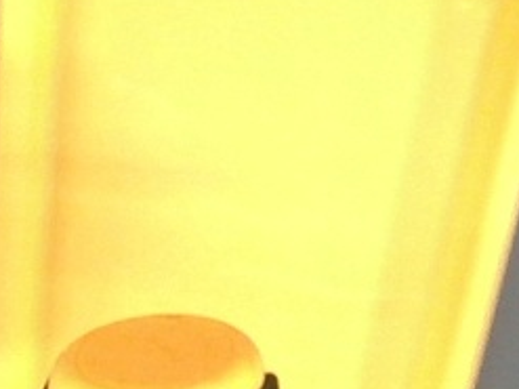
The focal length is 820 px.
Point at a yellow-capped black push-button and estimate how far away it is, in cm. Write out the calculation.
Position in the image: (156, 375)
Edges: (49, 379), (263, 379)
Apparent span = 263 - 49 = 214 px
Actual span: about 3.8 cm
Distance from the camera = focal length * actual span / apparent span = 820 * 3.8 / 214 = 14.6 cm
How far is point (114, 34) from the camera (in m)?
0.406
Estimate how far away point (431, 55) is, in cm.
41.3
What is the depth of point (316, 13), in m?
0.405
